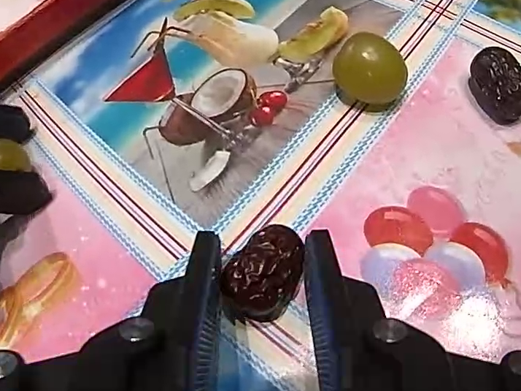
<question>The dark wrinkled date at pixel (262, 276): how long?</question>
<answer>29 millimeters.</answer>
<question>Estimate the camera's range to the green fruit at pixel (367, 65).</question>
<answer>145 millimeters.</answer>
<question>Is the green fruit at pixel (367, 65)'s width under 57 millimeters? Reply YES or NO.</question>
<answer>YES.</answer>
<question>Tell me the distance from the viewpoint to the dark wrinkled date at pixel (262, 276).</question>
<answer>115 millimeters.</answer>
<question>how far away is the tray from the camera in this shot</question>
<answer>185 millimeters.</answer>
